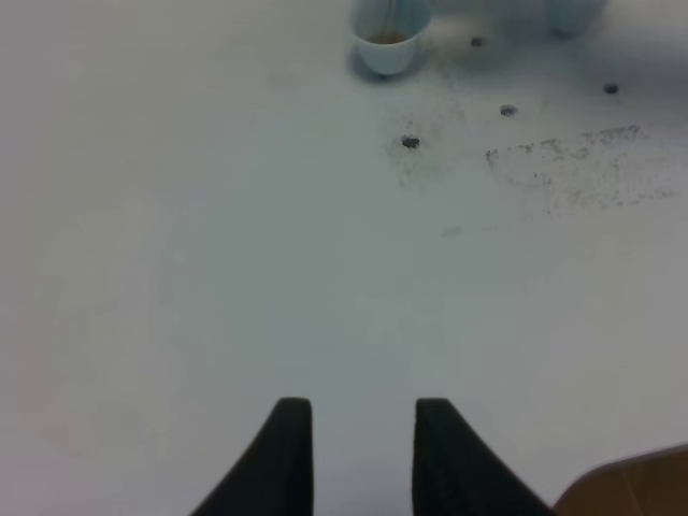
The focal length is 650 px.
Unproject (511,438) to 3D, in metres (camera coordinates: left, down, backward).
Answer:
(-0.073, 0.080, -0.298)

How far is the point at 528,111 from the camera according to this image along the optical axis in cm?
41.4

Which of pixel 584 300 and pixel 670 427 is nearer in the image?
pixel 670 427

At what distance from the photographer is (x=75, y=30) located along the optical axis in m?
0.495

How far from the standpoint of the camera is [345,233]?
37.1 cm

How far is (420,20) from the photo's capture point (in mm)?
417

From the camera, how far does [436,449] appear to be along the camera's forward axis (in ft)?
0.364

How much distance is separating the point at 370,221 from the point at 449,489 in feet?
0.903

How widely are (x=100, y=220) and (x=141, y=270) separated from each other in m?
0.048

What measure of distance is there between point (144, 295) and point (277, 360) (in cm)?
8.7

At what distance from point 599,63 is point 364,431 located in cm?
29.1

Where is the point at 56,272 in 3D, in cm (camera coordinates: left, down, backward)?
(16.5, 0.6, -37.0)

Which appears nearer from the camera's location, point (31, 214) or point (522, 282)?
point (522, 282)

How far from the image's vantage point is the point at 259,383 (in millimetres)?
323

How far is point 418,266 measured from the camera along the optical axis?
1.164 feet

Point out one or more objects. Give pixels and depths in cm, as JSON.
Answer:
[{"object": "teacup", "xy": [385, 44], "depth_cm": 43.3}]

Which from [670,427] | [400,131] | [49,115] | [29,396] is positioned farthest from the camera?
[49,115]

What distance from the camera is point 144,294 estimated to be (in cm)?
35.8
